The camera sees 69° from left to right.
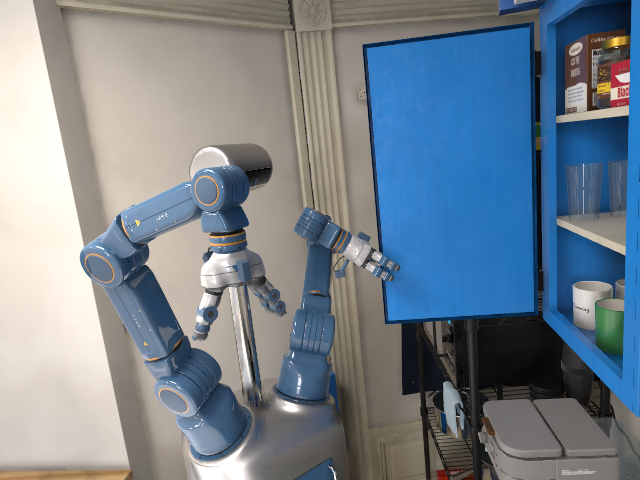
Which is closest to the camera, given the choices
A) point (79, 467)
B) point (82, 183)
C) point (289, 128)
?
point (82, 183)

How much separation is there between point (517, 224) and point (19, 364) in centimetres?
158.6

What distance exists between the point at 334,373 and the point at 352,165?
37.30 inches

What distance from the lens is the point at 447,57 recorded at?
1078 millimetres

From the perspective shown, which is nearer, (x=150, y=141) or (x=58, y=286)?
(x=58, y=286)

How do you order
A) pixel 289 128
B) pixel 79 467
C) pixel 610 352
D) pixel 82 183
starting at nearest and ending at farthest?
pixel 610 352, pixel 82 183, pixel 79 467, pixel 289 128

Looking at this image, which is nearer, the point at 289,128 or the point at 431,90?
the point at 431,90

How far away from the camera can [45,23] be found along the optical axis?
51.62 inches

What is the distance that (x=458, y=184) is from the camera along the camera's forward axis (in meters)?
1.134

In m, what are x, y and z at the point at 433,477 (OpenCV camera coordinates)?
(0.599, 1.254, 2.438)

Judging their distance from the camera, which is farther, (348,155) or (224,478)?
(348,155)

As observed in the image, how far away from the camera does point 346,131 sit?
2066mm

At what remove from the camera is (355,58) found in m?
2.015

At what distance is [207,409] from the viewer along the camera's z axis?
1.020m

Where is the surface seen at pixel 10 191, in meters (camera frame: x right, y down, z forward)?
(-0.934, -0.146, 1.393)

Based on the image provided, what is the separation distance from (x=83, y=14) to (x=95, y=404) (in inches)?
48.97

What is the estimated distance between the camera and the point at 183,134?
5.510ft

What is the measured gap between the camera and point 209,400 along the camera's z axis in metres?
1.034

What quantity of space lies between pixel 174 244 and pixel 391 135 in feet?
3.100

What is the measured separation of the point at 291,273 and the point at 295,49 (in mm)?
958

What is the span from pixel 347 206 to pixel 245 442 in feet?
4.120

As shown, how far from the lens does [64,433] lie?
1.551m

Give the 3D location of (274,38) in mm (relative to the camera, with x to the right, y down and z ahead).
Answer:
(-187, -829, 1899)
